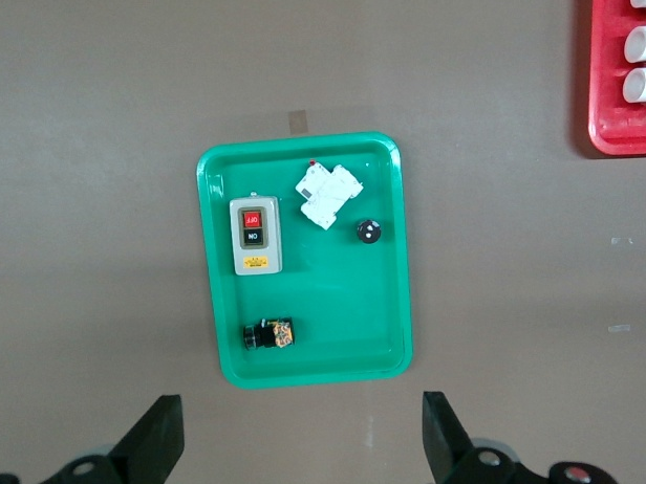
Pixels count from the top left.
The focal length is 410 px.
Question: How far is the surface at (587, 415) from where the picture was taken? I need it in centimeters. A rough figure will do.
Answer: Somewhere near 59 cm.

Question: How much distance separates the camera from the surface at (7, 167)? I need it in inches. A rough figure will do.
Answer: I'd estimate 22 in.

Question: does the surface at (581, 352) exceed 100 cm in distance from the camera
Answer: No

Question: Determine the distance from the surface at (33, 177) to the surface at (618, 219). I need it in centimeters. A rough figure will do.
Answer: It comes to 81 cm.

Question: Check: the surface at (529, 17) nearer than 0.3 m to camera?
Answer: No

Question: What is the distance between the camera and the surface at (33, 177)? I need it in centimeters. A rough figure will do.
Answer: 56 cm from the camera.

